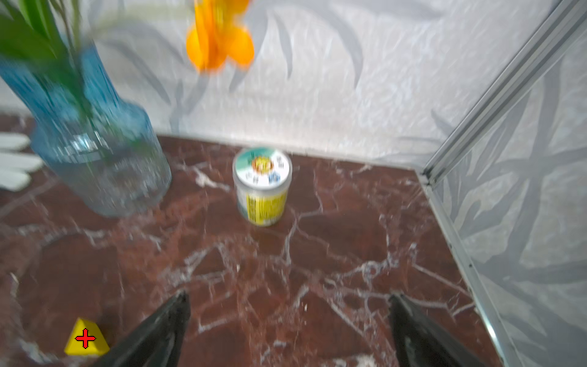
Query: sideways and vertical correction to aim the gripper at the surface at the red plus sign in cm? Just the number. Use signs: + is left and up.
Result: [+20.4, -13.3]
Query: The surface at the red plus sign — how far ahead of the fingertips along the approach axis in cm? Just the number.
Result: 5.5
